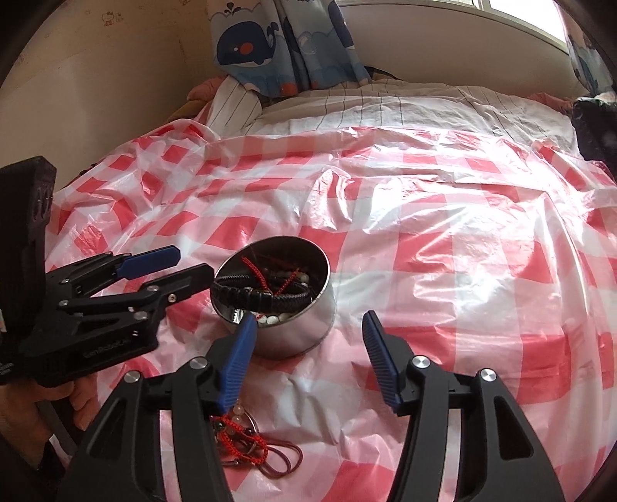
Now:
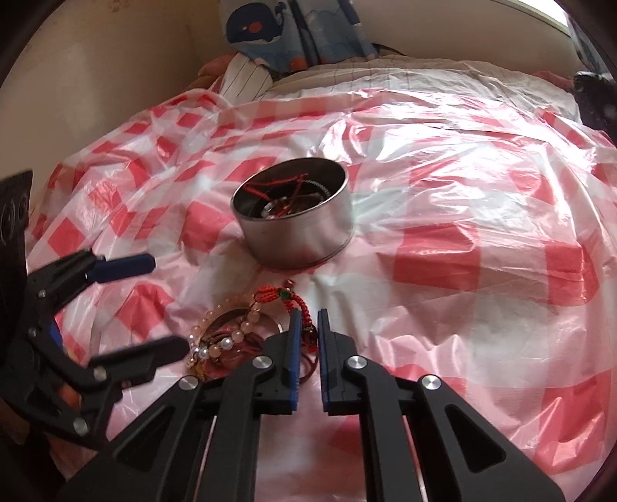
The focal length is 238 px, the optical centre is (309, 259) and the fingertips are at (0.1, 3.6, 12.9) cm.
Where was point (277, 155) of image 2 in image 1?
[259, 216]
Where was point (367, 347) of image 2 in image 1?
[338, 443]
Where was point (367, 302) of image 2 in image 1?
[340, 406]
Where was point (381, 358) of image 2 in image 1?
[349, 454]
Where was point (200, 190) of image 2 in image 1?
[181, 255]
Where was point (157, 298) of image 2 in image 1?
[148, 373]
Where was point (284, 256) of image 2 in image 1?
[264, 351]
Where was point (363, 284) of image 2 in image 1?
[337, 391]
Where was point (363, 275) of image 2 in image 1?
[338, 384]
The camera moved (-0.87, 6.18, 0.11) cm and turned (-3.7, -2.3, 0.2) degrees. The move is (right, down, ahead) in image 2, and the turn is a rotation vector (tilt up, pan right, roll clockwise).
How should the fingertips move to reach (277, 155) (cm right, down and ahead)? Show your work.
In image 1: (259, 216)
Lens distortion: too large to triangulate
Depth by eye ≈ 28.8 cm
Right of the camera ≈ -4.1 cm
Down from the camera ≈ -13.5 cm
From the fingertips = (right, down, depth) - fingertips = (-4.1, -13.5, 28.8) - (0.1, 3.6, 12.9) = (-4.2, -17.1, 15.9) cm
Between the fingers? no
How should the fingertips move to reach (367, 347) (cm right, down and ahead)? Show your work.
In image 1: (338, 443)
Lens distortion: too large to triangulate
Depth by eye ≈ 12.2 cm
Right of the camera ≈ 3.2 cm
Down from the camera ≈ 4.8 cm
From the fingertips = (right, down, depth) - fingertips = (3.2, 4.8, 12.2) - (0.1, 3.6, 12.9) = (3.1, 1.2, -0.7) cm
Between the fingers? maybe
